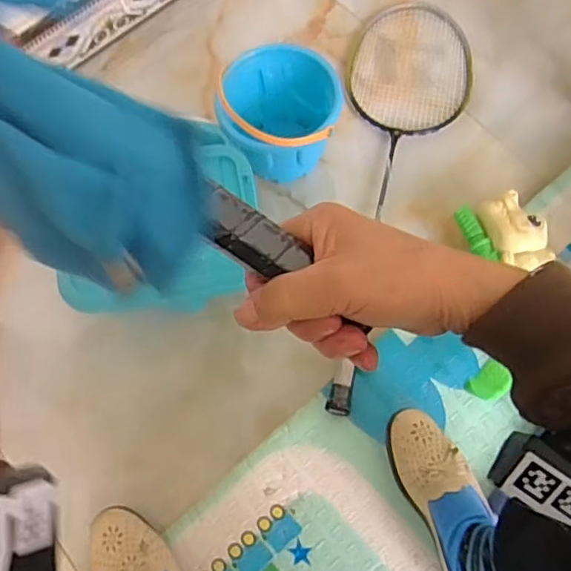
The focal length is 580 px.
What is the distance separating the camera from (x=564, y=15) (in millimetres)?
1154

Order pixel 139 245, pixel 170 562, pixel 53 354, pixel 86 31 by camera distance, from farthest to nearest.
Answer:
pixel 86 31, pixel 53 354, pixel 170 562, pixel 139 245

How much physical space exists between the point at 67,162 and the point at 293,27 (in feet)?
2.771

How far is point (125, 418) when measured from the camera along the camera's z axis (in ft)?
2.512

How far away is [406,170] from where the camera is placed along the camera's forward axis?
32.99 inches

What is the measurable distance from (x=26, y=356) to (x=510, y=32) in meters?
1.147

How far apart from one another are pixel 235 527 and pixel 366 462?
0.177 meters

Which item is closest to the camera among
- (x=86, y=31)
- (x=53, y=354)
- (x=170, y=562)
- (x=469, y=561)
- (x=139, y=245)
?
(x=139, y=245)

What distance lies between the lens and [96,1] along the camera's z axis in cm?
90.5

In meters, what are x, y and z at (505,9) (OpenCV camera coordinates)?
(0.464, -0.583, 1.226)

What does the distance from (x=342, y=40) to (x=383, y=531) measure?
0.751 metres

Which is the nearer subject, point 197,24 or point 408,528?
point 408,528

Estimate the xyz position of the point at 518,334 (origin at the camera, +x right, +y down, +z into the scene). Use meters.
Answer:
(0.107, 0.022, 0.266)

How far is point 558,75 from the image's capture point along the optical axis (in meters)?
1.223

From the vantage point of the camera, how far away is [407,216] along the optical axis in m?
0.831

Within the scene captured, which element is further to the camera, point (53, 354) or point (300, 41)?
point (300, 41)

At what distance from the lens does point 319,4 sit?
3.305 ft

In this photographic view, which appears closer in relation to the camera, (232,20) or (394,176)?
(394,176)

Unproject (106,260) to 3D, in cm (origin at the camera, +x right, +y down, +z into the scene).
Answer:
(-7.7, -1.1, 25.0)

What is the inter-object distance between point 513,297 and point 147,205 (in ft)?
0.549

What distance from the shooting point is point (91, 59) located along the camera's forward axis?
3.201ft

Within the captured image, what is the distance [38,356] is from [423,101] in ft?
2.268

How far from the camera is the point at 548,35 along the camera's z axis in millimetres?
1197
